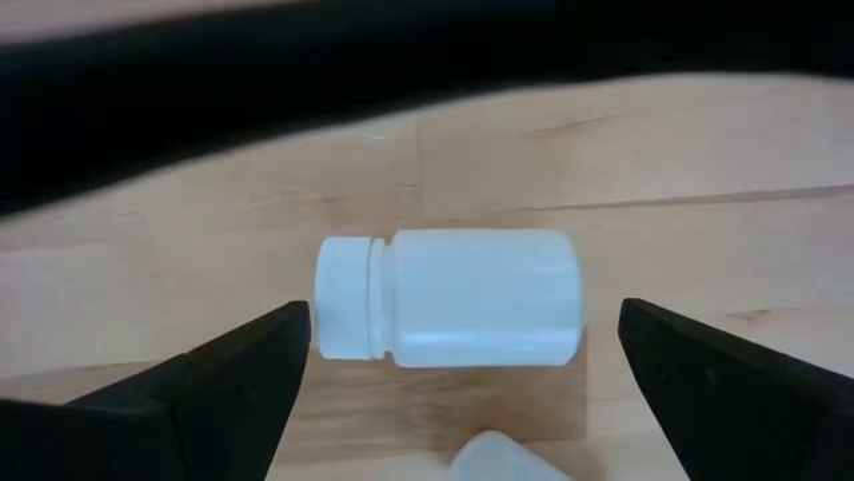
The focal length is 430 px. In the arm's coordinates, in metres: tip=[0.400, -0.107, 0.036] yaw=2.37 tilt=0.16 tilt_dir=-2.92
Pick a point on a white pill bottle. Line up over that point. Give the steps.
White pill bottle: at (447, 297)
Going straight down, the gripper lands at: (467, 314)
Error right in the image: about -0.006 m
Error up in the image: about 0.004 m
Image right, in the arm's axes = (cos(yaw), sin(yaw)) = (cos(2.37), sin(2.37)) = (-0.717, 0.697)
Image up, in the arm's axes = (-sin(yaw), cos(yaw)) = (-0.697, -0.717)
Move = error right * image right + error up * image up = -0.006 * (-0.717, 0.697) + 0.004 * (-0.697, -0.717) = (0.002, -0.007) m
Target = tip + move = (0.400, -0.107) + (0.002, -0.007) = (0.402, -0.114) m
Distance to move = sqrt(0.002^2 + (-0.007)^2) = 0.007 m
Lined up to begin with (within 0.02 m)? 0.007 < 0.02, so yes
